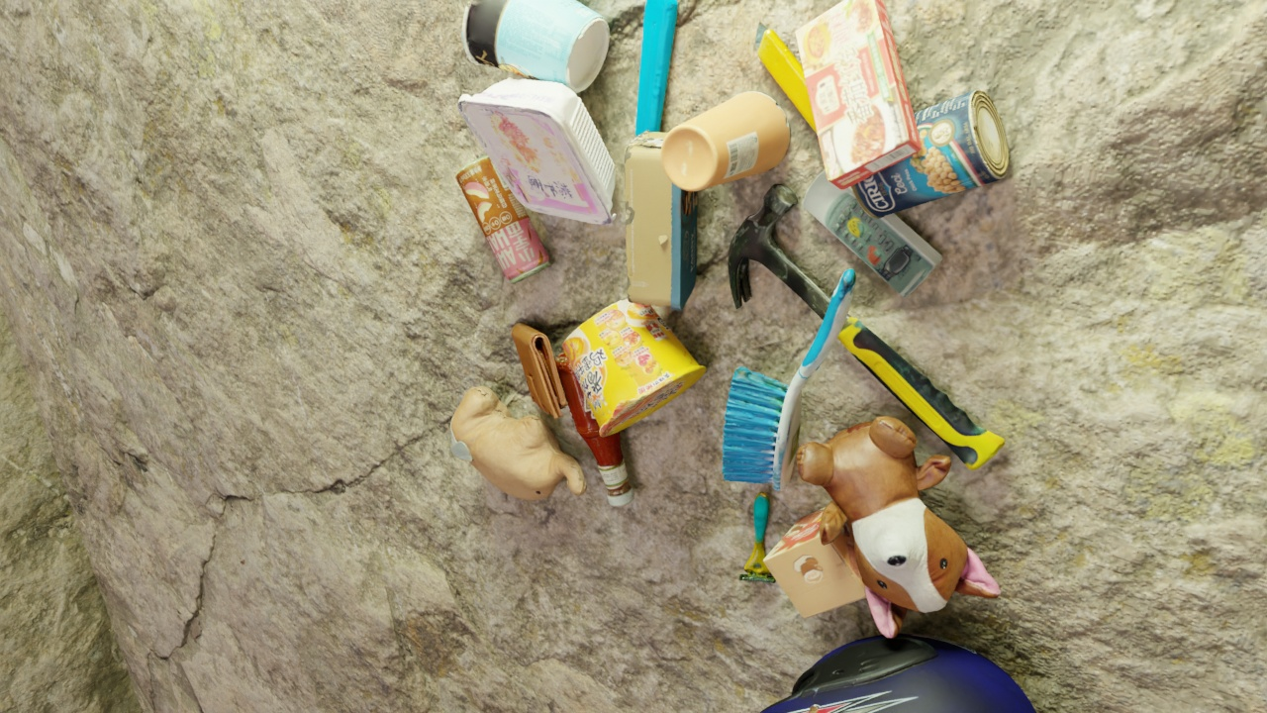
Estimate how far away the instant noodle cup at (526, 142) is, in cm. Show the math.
Edges: (509, 78), (595, 224)
Actual span across the line of sight ≈ 17.8 cm
Apparent span = √((595 − 509)² + (224 − 78)²) = 169 px
Focal length ≈ 910 px
Depth = focal length × actual span / apparent span = 910 × 17.8 / 169 = 95.8 cm
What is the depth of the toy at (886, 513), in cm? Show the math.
Edges: (857, 424), (929, 612)
Actual span across the line of sight ≈ 19.2 cm
Apparent span = √((929 − 857)² + (612 − 424)²) = 201 px
Depth = focal length × actual span / apparent span = 910 × 19.2 / 201 = 86.9 cm
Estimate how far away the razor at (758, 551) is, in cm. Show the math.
Edges: (759, 492), (765, 582)
Actual span across the line of sight ≈ 10.4 cm
Apparent span = √((765 − 759)² + (582 − 492)²) = 90 px
Depth = focal length × actual span / apparent span = 910 × 10.4 / 90 = 105.2 cm
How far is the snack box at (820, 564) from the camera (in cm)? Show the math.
Edges: (801, 517), (850, 603)
Actual span across the line of sight ≈ 10.4 cm
Apparent span = √((850 − 801)² + (603 − 517)²) = 99 px
Depth = focal length × actual span / apparent span = 910 × 10.4 / 99 = 95.6 cm
